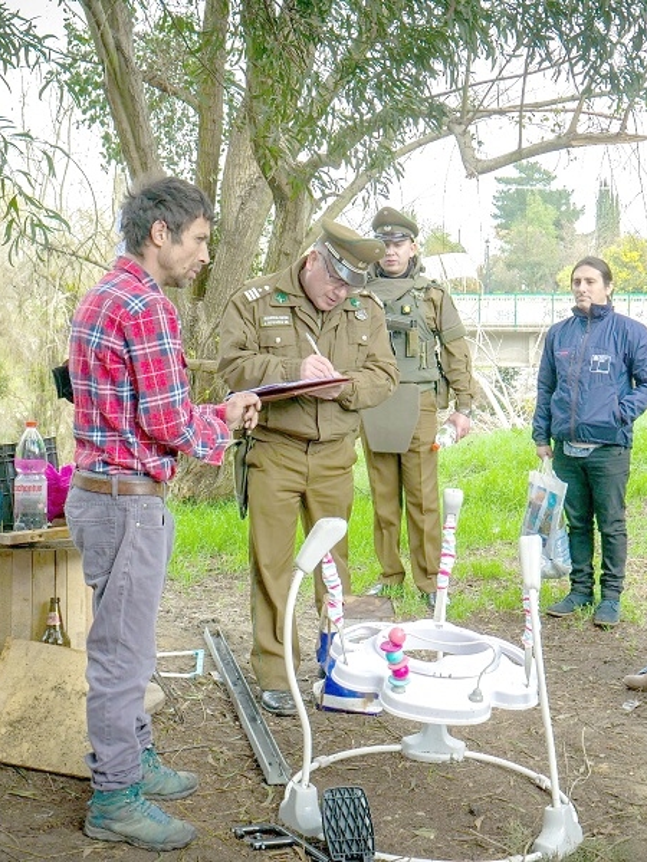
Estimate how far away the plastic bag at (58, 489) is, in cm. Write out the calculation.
Opposite edges: (52, 465), (52, 522)
Physical span ≈ 23.1 cm
Apparent span = 522 - 465 = 57 px
Focal length ≈ 1080 px
Depth = focal length × physical span / apparent span = 1080 × 23.1 / 57 = 437.7 cm
